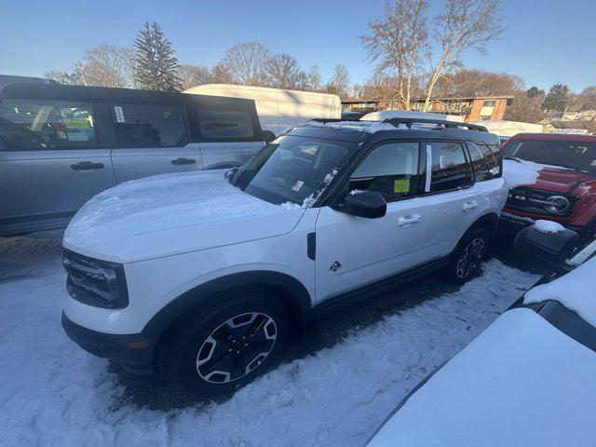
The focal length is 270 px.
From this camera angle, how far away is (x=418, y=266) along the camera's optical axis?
2912 mm

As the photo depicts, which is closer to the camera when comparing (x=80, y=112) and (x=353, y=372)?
(x=353, y=372)

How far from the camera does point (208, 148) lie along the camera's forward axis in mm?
4633

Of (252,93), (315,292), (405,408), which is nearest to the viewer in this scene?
(405,408)

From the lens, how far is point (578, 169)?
473 centimetres

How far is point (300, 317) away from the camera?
2.17 metres

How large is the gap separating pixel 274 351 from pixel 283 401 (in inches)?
13.9

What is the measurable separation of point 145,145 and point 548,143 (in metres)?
7.51

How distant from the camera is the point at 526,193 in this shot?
4664 millimetres

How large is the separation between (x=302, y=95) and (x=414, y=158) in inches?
448

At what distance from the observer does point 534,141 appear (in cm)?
569

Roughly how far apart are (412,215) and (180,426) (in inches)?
95.1

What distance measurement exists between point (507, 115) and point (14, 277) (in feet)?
182

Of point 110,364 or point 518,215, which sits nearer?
point 110,364

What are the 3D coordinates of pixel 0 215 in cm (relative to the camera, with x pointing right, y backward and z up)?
(-380, -347, 10)

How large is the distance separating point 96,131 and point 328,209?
3810 millimetres

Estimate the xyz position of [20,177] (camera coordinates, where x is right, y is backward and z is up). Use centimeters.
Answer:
(-356, -349, 59)

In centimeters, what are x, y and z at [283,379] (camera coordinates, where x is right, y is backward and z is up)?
(-12, -219, -126)

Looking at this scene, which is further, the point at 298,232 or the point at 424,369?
the point at 424,369

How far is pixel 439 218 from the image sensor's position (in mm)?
2734

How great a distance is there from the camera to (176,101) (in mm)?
4445

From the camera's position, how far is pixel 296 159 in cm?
254

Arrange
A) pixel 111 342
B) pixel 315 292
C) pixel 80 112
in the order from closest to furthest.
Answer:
1. pixel 111 342
2. pixel 315 292
3. pixel 80 112
